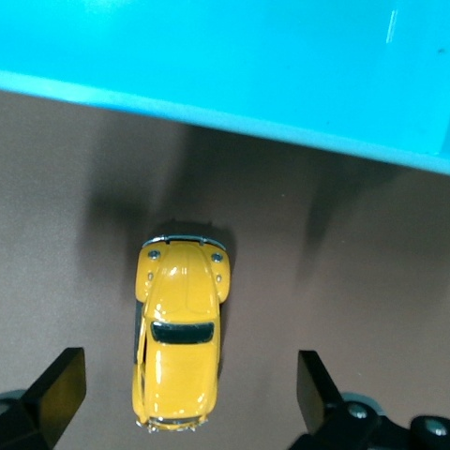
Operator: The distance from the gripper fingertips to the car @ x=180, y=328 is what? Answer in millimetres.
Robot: Looks like 21 mm.
